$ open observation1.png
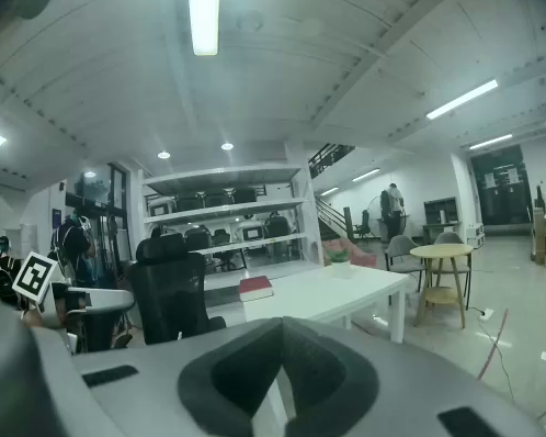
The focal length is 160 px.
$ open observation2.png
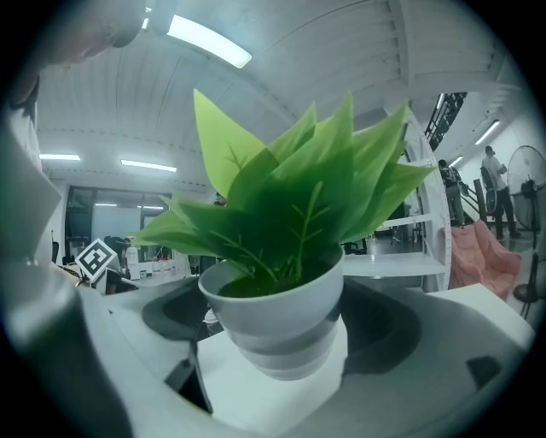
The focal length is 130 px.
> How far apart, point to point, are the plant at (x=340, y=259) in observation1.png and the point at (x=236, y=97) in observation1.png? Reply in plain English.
Roughly 226 centimeters.
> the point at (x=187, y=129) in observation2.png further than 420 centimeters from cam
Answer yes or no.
no
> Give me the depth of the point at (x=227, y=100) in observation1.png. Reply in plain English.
It's 194 centimeters away.
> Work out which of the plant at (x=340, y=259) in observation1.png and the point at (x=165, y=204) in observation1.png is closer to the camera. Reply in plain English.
It looks like the plant at (x=340, y=259) in observation1.png is nearer.
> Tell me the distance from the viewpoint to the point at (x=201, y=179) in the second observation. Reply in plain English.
Around 356 centimeters.
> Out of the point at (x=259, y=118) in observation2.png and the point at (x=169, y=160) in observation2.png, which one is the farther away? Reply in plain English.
The point at (x=169, y=160) in observation2.png is further away.
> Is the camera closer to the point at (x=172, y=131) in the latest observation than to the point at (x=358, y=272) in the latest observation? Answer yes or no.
no
